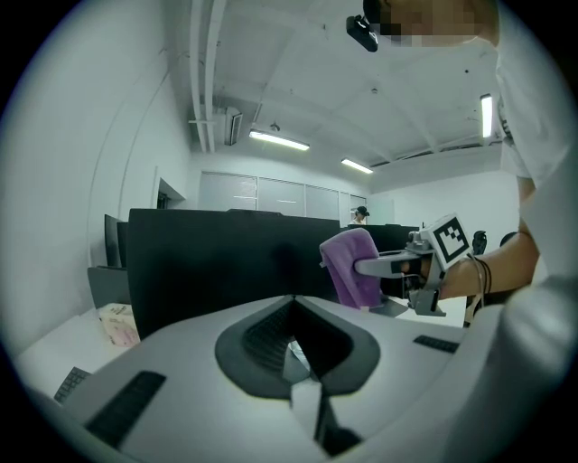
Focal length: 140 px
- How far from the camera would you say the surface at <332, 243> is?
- 9.3 in from the camera.
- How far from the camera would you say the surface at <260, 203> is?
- 112.5 in from the camera.
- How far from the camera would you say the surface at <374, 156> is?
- 147.3 in from the camera.
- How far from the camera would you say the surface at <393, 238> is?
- 22.3 in from the camera.
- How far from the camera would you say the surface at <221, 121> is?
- 72.3 in from the camera.
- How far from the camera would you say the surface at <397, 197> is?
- 141.4 in from the camera.
